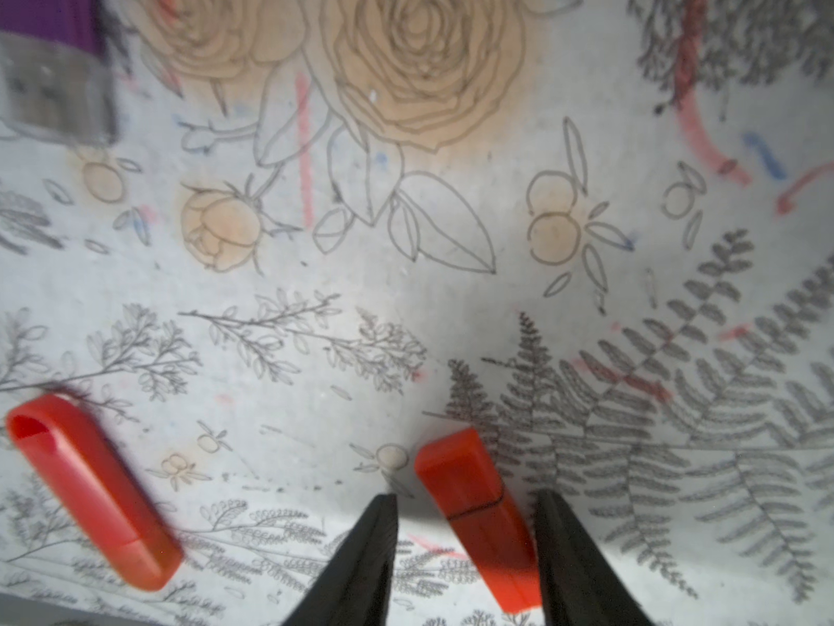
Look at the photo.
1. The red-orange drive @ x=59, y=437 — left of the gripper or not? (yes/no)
yes
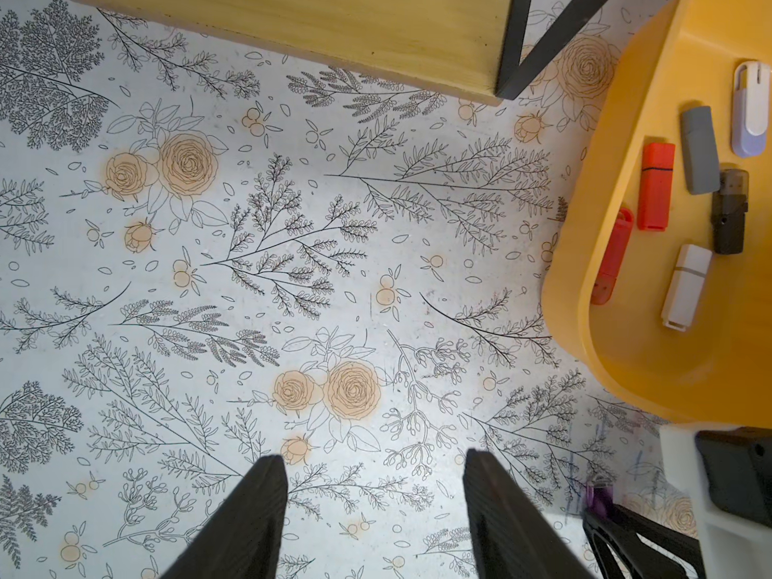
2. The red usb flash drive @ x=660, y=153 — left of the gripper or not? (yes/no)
no
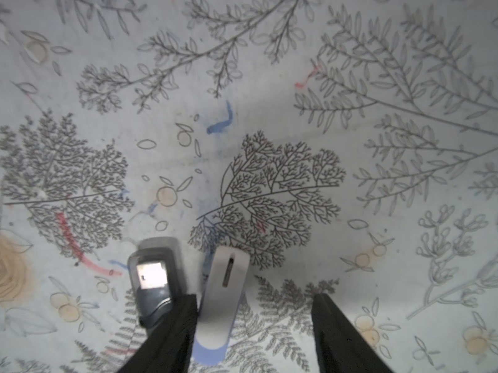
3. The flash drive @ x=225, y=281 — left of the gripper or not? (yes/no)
yes
